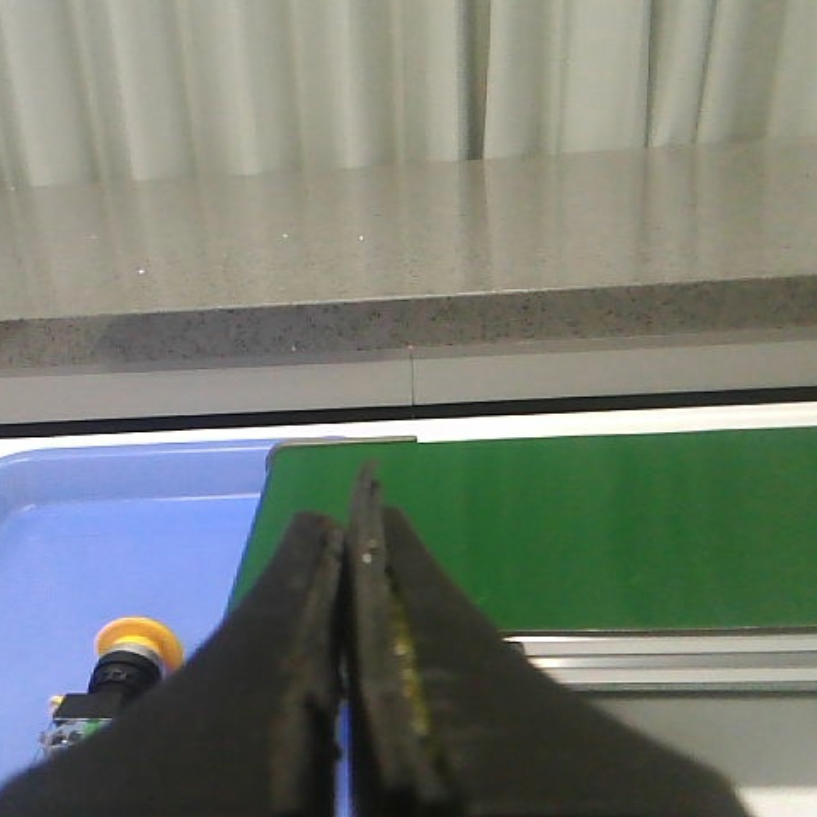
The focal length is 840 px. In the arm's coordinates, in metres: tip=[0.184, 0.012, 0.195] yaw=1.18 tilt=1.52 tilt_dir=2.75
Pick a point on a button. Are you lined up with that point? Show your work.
Button: at (123, 656)
Going straight down, the gripper lands: below the image
Error right in the image: about -0.098 m
Error up in the image: about 0.183 m
Image right, in the arm's axes = (cos(yaw), sin(yaw)) = (cos(1.18), sin(1.18)) = (0.381, 0.925)
Image up, in the arm's axes = (-sin(yaw), cos(yaw)) = (-0.925, 0.381)
Move = error right * image right + error up * image up = -0.098 * (0.381, 0.925) + 0.183 * (-0.925, 0.381) = (-0.207, -0.021) m
Goal = tip + move = (0.184, 0.012) + (-0.207, -0.021) = (-0.023, -0.009) m
Length of the move = sqrt((-0.207)^2 + (-0.021)^2) = 0.208 m
Lined up (within 0.02 m)? 0.208 >= 0.02, so no
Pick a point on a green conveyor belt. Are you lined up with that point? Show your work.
Green conveyor belt: at (582, 530)
Going straight down, the gripper lands: below the image
Error right in the image: about 0.096 m
Error up in the image: about 0.203 m
Image right, in the arm's axes = (cos(yaw), sin(yaw)) = (cos(1.18), sin(1.18)) = (0.381, 0.925)
Image up, in the arm's axes = (-sin(yaw), cos(yaw)) = (-0.925, 0.381)
Move = error right * image right + error up * image up = 0.096 * (0.381, 0.925) + 0.203 * (-0.925, 0.381) = (-0.151, 0.166) m
Goal = tip + move = (0.184, 0.012) + (-0.151, 0.166) = (0.033, 0.178) m
Length of the move = sqrt((-0.151)^2 + 0.166^2) = 0.224 m
Lined up (within 0.02 m)? 0.224 >= 0.02, so no
